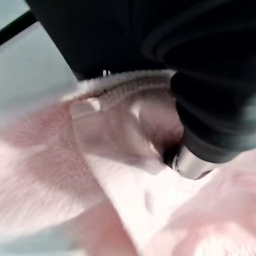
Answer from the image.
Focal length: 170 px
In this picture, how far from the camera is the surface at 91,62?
Somewhere near 8 centimeters.
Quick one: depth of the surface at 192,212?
Looks like 15 centimeters.
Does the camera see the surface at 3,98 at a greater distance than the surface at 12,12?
yes
